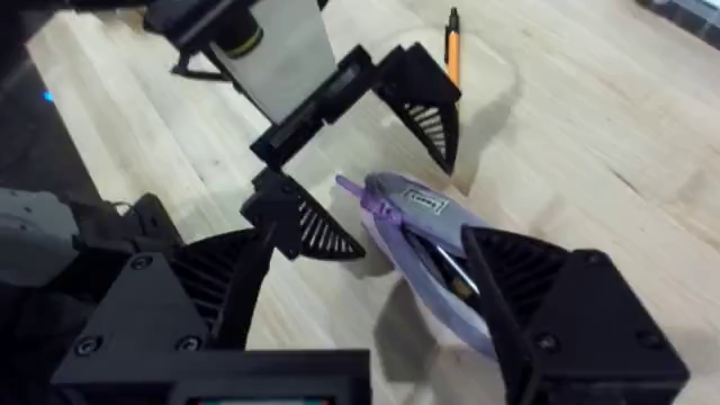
What distance is there between the point at (357, 248) and the point at (398, 181)?
A) 1.8 cm B) 7.4 cm C) 3.7 cm
Answer:
B
Does the point at (338, 154) lie beyond 20 cm of the camera?
A) Yes B) No
Answer:
A
How much farther off is the point at (639, 164) than the point at (538, 359)?
A) 25.0 cm B) 12.0 cm
Answer:
A
